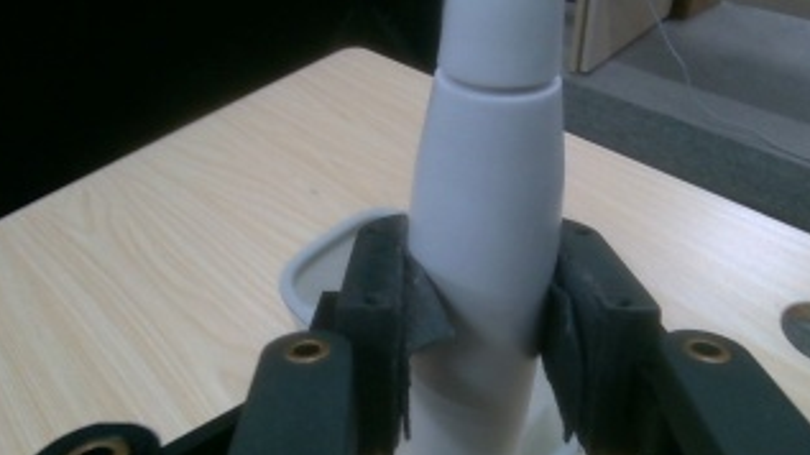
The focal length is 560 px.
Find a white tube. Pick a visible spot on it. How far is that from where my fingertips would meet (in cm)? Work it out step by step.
Where the fingertips would meet: pixel (464, 254), depth ≈ 11.2 cm
White tube: pixel (491, 154), depth ≈ 7.7 cm
Ahead = object depth - fingertip depth = 7.7 - 11.2 = -3.5 cm
Right of the fingertips ≈ 0.1 cm
Down from the fingertips ≈ -1.6 cm
Total distance = sqrt(ahead^2 + right^2 + down^2) = sqrt((-3.5)^2 + 0.1^2 + (-1.6)^2) = 3.8 cm
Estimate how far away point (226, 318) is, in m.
0.38
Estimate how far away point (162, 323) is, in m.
0.38
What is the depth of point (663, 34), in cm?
206.8
